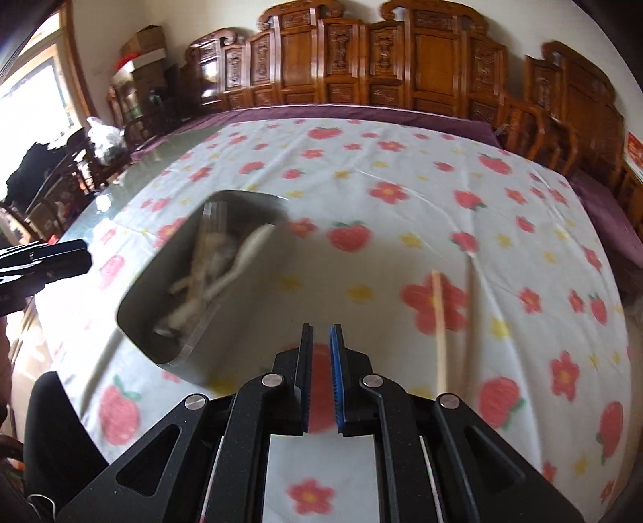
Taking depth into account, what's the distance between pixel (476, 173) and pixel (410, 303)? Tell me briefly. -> The distance of pixel (476, 173) from pixel (410, 303) is about 318 mm.
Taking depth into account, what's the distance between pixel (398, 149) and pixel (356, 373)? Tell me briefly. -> The distance of pixel (398, 149) from pixel (356, 373) is about 456 mm.
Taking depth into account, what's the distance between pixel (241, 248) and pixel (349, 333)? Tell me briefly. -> The distance of pixel (241, 248) from pixel (349, 333) is about 158 mm.
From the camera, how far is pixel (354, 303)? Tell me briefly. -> The z-distance from the camera to pixel (354, 303) is 234 mm.
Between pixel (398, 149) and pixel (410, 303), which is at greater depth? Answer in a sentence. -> Looking at pixel (398, 149) and pixel (410, 303), the one further back is pixel (398, 149).
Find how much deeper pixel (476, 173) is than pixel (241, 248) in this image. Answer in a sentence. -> Along the optical axis, pixel (476, 173) is offset behind pixel (241, 248) by 78 mm.
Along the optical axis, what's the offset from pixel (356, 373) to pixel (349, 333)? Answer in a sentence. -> Along the depth axis, pixel (349, 333) lies beyond pixel (356, 373) by 128 mm.
